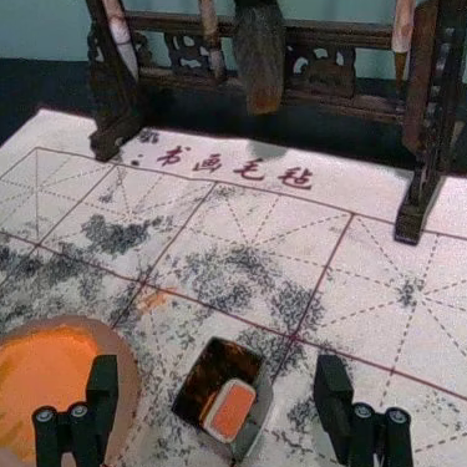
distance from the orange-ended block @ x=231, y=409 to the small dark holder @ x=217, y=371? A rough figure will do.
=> The orange-ended block @ x=231, y=409 and the small dark holder @ x=217, y=371 are 4 cm apart.
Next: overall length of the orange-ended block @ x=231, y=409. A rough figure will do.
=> Based on the photo, the length of the orange-ended block @ x=231, y=409 is estimated at 2 cm.
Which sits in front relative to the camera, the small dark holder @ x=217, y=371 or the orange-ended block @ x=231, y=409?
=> In this photo, of the small dark holder @ x=217, y=371 and the orange-ended block @ x=231, y=409, the one closer to the camera is the orange-ended block.
